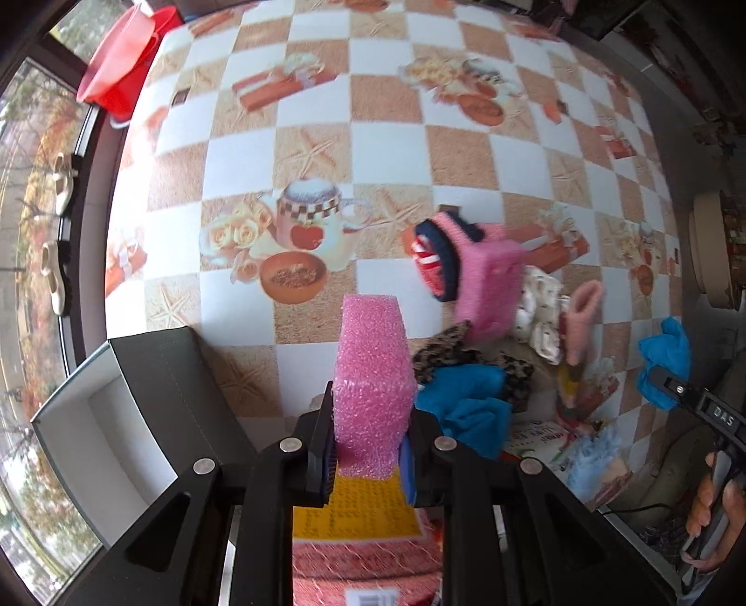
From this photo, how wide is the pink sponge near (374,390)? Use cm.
2.3 cm.

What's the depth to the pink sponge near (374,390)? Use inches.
2.9 in.

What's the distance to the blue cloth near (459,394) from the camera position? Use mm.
184 mm.

